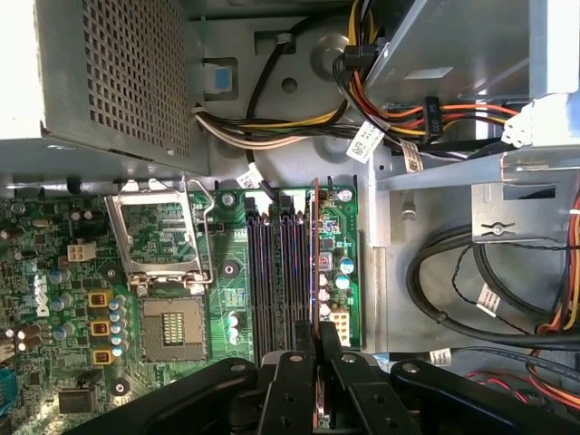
Which one is less deep in the scene, the surface at (193, 354) or the surface at (57, 22)?
The surface at (57, 22).

distance from camera to the surface at (294, 145)?
0.229m.

How much distance lies between the surface at (126, 217) and the surface at (275, 159), point to point?
0.098m.

From where this photo was taken, how far away is the surface at (126, 217)?
0.216m.

what is distance of the surface at (296, 198) to the camera
0.209m.

Which has more distance from the camera: the surface at (111, 145) or the surface at (275, 159)?
The surface at (275, 159).

What distance is there between the surface at (294, 145) and the surface at (57, 22)?
0.157m.

